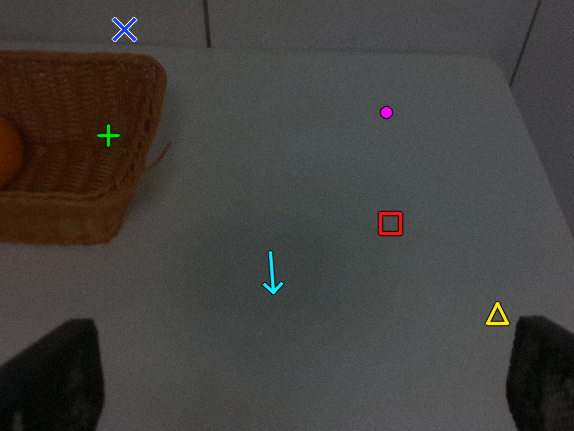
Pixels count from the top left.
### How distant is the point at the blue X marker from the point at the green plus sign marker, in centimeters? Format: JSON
{"result_cm": 24.7}

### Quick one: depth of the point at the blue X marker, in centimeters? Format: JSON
{"result_cm": 69.2}

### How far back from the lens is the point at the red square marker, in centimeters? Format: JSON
{"result_cm": 45.4}

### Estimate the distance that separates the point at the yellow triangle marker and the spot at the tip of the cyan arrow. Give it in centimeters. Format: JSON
{"result_cm": 19.2}

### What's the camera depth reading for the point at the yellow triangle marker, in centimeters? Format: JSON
{"result_cm": 38.3}

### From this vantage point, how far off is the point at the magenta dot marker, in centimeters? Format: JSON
{"result_cm": 58.1}

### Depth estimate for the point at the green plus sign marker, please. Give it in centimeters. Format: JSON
{"result_cm": 53.2}

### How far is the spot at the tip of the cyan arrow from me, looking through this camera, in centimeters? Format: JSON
{"result_cm": 40.1}

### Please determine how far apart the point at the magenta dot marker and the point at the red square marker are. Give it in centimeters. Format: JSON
{"result_cm": 18.7}

